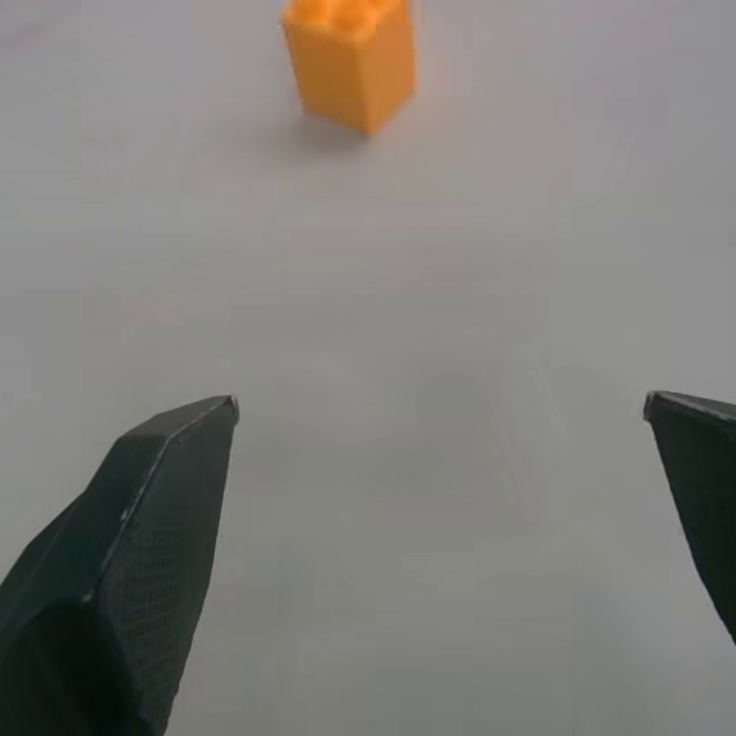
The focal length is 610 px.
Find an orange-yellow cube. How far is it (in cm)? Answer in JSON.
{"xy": [350, 55], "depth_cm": 18.9}
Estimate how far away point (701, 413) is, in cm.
8.4
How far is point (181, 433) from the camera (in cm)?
7.5
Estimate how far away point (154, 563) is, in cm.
6.5
